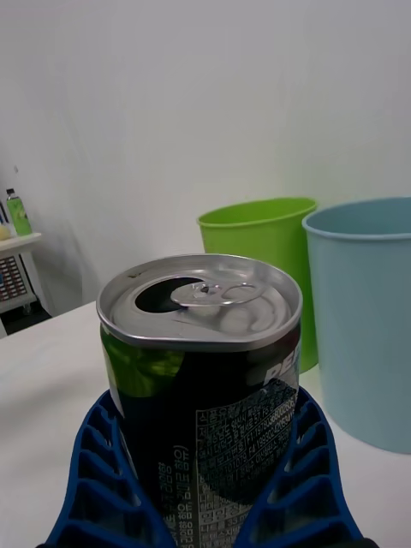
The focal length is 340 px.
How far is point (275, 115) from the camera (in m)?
0.491
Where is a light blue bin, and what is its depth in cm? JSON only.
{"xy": [360, 267], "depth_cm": 27.4}
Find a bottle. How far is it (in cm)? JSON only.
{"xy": [16, 208], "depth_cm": 141.8}
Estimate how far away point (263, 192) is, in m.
0.559
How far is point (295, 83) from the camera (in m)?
0.449
